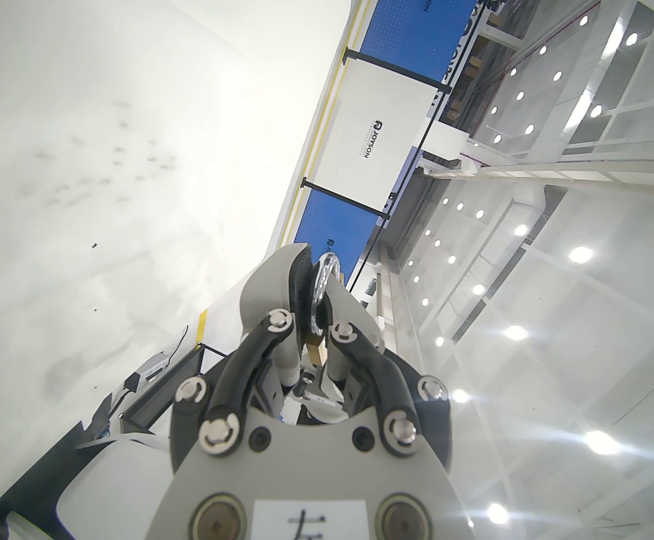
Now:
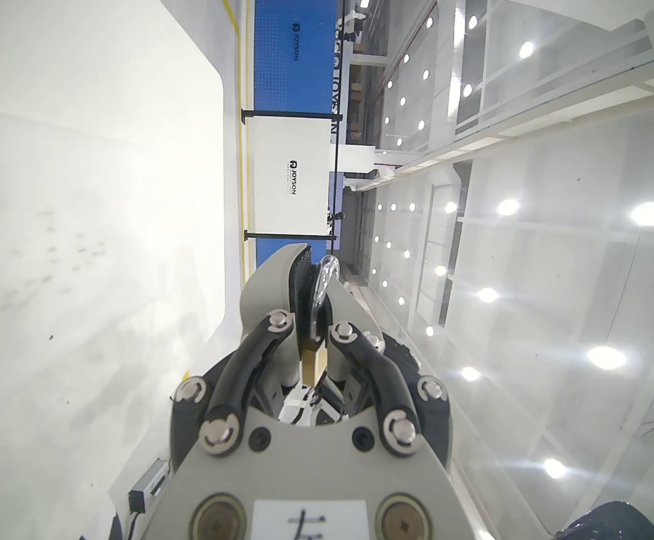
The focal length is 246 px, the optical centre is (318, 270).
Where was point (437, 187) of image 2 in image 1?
[516, 203]
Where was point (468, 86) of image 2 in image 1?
[598, 107]
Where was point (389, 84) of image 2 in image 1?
[513, 71]
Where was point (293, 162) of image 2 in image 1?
[378, 123]
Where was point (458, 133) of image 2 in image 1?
[565, 153]
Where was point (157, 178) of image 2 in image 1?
[249, 99]
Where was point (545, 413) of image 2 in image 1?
[514, 464]
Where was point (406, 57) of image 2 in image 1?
[543, 49]
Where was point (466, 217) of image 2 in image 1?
[533, 246]
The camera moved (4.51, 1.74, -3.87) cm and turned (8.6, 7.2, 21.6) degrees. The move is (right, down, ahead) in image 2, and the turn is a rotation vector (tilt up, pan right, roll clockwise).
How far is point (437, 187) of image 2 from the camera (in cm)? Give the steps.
Same point in image 1: (516, 203)
Lens distortion: too large to triangulate
Depth by eye ≈ 571.9 cm
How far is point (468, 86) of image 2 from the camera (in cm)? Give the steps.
Same point in image 1: (598, 107)
Lens distortion: too large to triangulate
Depth by eye ≈ 446.7 cm
